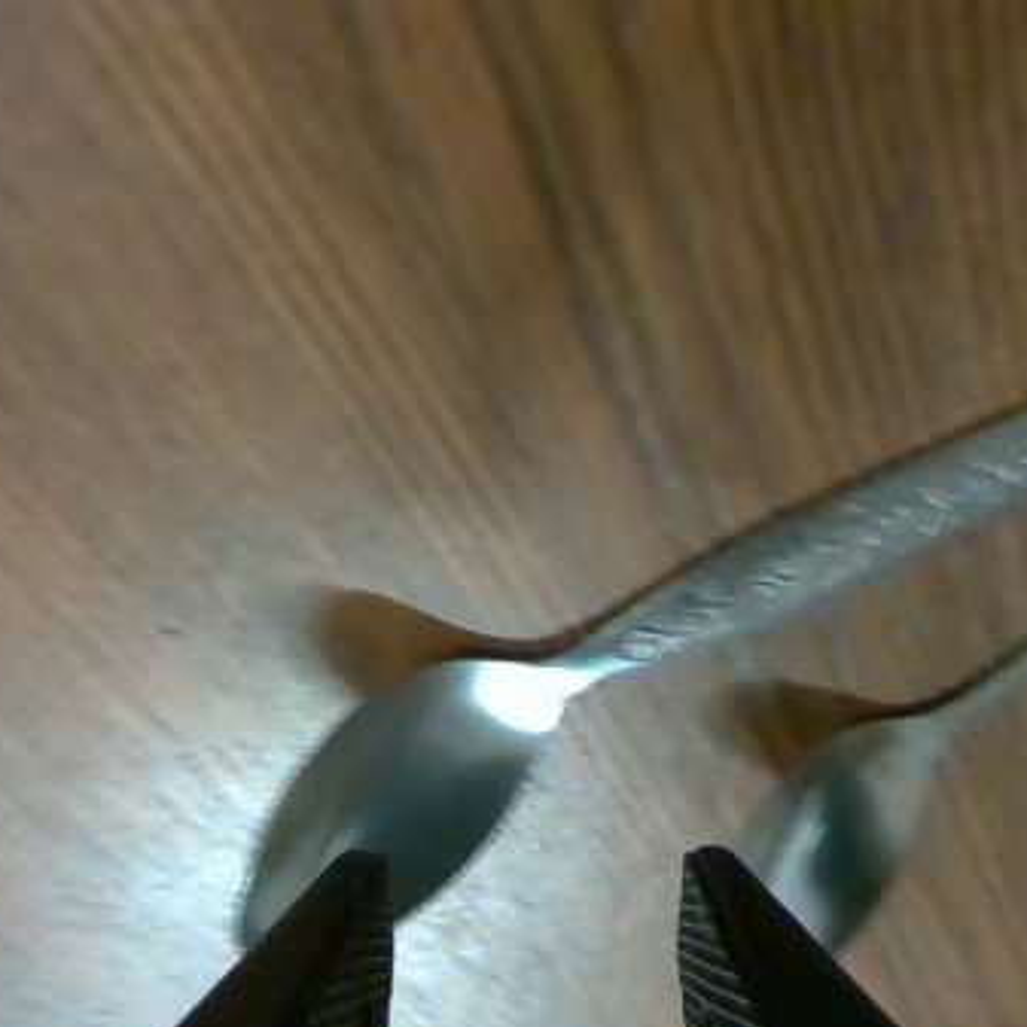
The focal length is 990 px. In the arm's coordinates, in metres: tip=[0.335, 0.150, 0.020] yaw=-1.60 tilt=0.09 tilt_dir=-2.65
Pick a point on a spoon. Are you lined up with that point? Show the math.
Spoon: at (400, 793)
Going straight down, the gripper lands at: (523, 707)
Gap right in the picture ≈ -0.016 m
Gap up in the picture ≈ -0.009 m
Picture right, in the arm's axes = (cos(yaw), sin(yaw)) = (cos(-1.60), sin(-1.60)) = (-0.029, -1.000)
Picture up, in the arm's axes = (-sin(yaw), cos(yaw)) = (1.000, -0.029)
Move = gap right × picture right + gap up × picture up = -0.016 × (-0.029, -1.000) + (-0.009) × (1.000, -0.029) = (-0.009, 0.016) m
Target = tip + move = (0.335, 0.150) + (-0.009, 0.016) = (0.326, 0.166) m
Length of the move = √((-0.009)² + 0.016²) = 0.018 m
Lined up (within 0.02 m)? 0.018 < 0.02, so yes
